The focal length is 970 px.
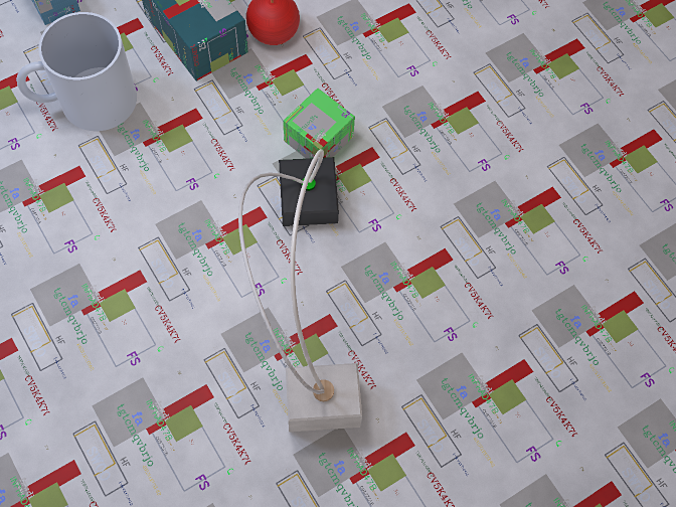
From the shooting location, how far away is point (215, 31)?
3.794 ft

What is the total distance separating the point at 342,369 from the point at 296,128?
0.295 meters

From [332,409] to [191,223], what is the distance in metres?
0.288

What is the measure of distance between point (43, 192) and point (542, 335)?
59.8 centimetres

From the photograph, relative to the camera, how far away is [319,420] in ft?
3.273

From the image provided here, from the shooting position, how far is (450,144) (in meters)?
1.182

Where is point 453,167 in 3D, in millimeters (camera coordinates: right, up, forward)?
(139, 103, 1169)

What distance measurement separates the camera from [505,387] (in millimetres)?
1061

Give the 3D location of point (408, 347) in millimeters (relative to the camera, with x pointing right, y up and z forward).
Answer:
(78, -104, 1076)

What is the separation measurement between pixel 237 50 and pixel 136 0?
0.528 feet

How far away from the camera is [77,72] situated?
119.9 centimetres

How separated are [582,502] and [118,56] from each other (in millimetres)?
698

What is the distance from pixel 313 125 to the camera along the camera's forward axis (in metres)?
1.130

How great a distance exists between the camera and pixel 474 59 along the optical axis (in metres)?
1.232

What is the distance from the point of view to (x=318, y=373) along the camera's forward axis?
1009 mm

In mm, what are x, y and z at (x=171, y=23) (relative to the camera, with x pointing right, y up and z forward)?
(-198, 274, 1159)

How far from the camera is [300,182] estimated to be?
3.634ft
